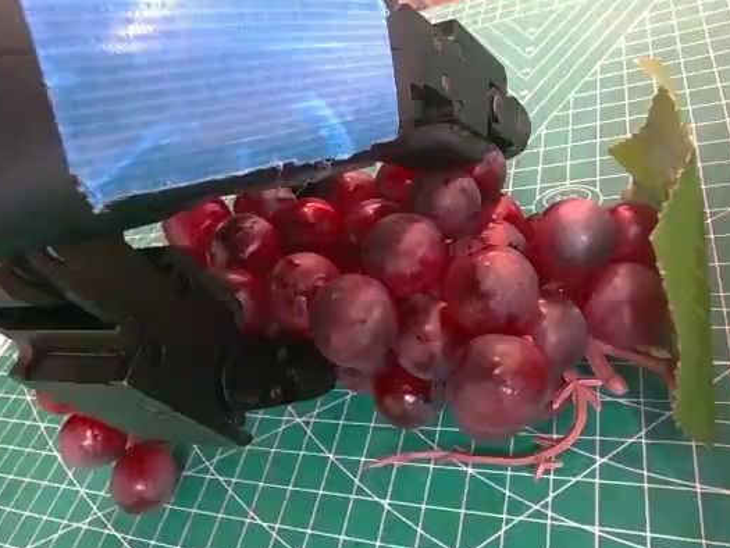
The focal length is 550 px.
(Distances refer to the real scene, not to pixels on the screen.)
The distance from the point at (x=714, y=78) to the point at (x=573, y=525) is 16 centimeters.
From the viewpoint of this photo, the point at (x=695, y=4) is 21 centimeters away.
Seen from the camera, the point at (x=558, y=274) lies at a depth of 12 centimeters.
